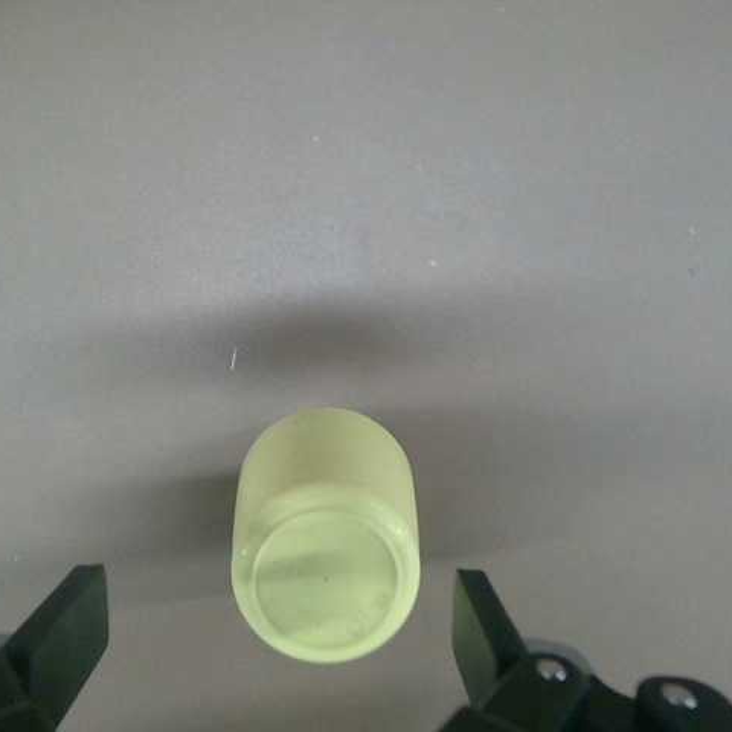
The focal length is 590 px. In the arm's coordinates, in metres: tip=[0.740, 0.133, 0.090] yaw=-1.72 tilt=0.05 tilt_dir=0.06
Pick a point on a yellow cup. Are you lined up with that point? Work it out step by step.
Yellow cup: pixel (327, 545)
Where the gripper would land: (287, 575)
Offset right in the image ≈ 0.012 m
Offset up in the image ≈ 0.010 m
Image right, in the arm's axes = (cos(yaw), sin(yaw)) = (cos(-1.72), sin(-1.72)) = (-0.149, -0.989)
Image up, in the arm's axes = (-sin(yaw), cos(yaw)) = (0.989, -0.149)
Move = offset right × image right + offset up × image up = 0.012 × (-0.149, -0.989) + 0.010 × (0.989, -0.149) = (0.008, -0.013) m
New position = tip + move = (0.740, 0.133) + (0.008, -0.013) = (0.748, 0.120) m
Length of the move = √(0.008² + (-0.013)²) = 0.015 m
Lined up (within 0.02 m)? 0.015 < 0.02, so yes
